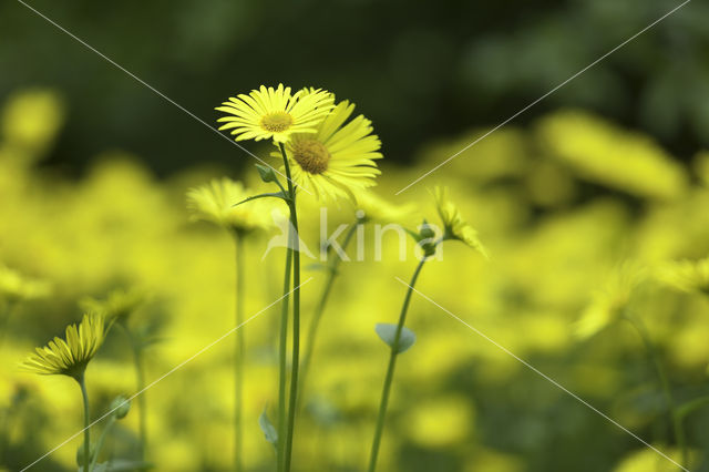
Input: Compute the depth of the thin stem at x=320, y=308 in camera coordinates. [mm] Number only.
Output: 591
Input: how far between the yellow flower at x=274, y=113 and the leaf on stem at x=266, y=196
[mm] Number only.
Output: 41
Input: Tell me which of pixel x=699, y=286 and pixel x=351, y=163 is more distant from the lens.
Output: pixel x=699, y=286
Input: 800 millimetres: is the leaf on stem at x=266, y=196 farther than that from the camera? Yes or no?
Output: No.
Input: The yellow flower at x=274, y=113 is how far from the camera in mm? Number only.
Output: 497
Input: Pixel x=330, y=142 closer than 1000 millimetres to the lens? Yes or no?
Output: Yes.
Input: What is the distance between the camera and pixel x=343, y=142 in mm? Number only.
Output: 526
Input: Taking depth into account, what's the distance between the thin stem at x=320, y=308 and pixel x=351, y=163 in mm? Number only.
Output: 109
